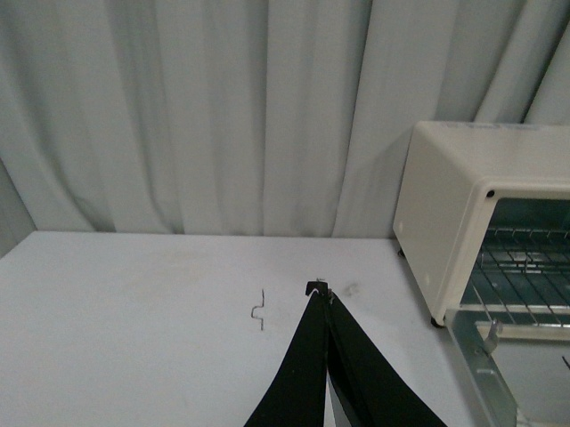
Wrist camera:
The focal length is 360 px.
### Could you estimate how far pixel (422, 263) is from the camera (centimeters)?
About 43.5cm.

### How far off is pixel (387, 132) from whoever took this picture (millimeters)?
About 475mm.

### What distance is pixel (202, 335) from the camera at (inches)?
About 16.3in.

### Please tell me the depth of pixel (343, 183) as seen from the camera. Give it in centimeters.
About 52.0cm.

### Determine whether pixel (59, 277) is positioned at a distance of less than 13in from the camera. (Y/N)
N.

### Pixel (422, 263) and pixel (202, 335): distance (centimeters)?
About 27.8cm.

